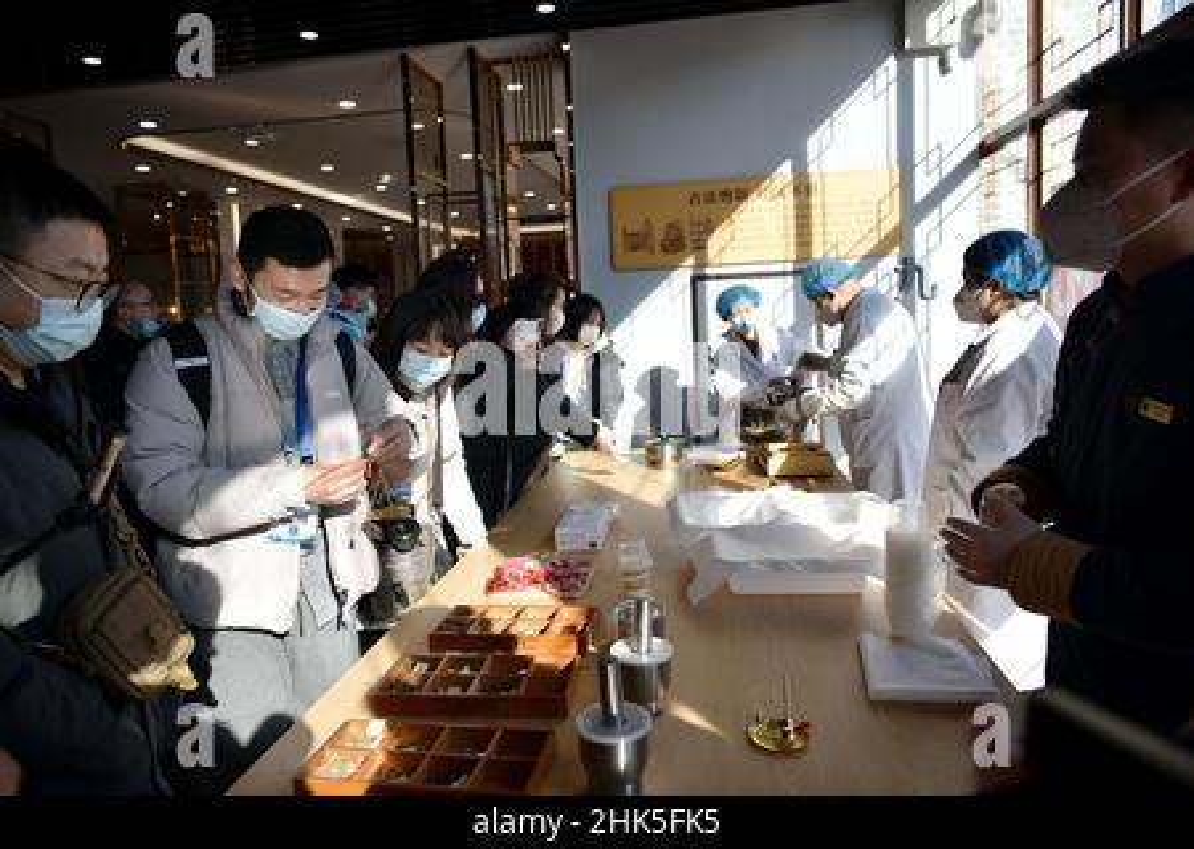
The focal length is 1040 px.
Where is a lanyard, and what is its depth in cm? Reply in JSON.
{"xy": [301, 412], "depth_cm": 213.6}
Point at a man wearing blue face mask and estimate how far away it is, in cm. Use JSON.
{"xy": [264, 484], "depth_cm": 193.1}
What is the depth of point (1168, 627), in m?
1.441
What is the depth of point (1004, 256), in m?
2.878
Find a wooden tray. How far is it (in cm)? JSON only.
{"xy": [425, 760], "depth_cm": 149.9}
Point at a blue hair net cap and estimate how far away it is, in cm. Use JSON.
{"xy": [1009, 261], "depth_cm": 286.9}
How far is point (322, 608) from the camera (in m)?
2.135
